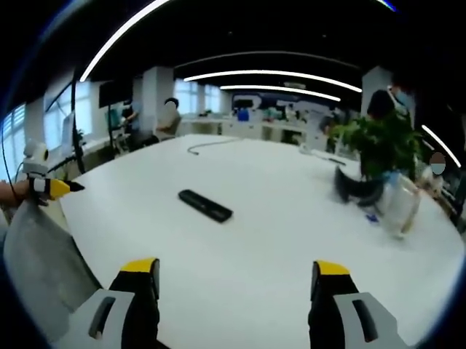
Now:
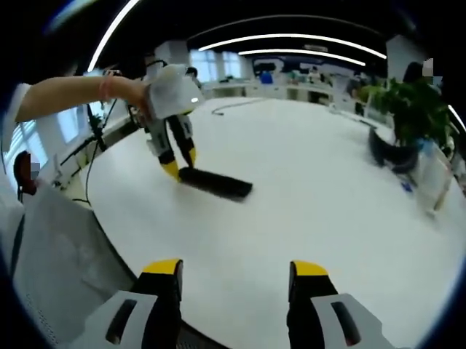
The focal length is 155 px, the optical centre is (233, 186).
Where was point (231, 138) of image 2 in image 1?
[205, 178]
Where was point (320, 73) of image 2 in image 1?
[296, 110]
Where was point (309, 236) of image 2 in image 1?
[273, 269]
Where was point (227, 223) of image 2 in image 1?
[200, 258]
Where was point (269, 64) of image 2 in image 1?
[247, 100]
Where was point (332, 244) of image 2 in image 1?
[295, 274]
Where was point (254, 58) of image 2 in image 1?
[234, 94]
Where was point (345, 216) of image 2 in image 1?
[308, 250]
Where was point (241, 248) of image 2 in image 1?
[213, 279]
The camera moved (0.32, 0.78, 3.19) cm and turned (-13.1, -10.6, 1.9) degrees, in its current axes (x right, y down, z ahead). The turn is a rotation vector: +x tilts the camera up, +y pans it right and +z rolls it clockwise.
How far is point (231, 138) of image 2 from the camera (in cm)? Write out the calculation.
Match in image 1: (205, 178)
Lens distortion: small
Without the rotation = (205, 178) rotated by (13.1, 10.6, -1.9) degrees = (233, 142)
Parallax in y = 142 - 138 = 4 px, too small to triangulate
Estimated depth: about 42.6 cm
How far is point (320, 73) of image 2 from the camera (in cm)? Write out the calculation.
Match in image 1: (296, 110)
Lens distortion: too large to triangulate
Estimated depth: about 329.4 cm
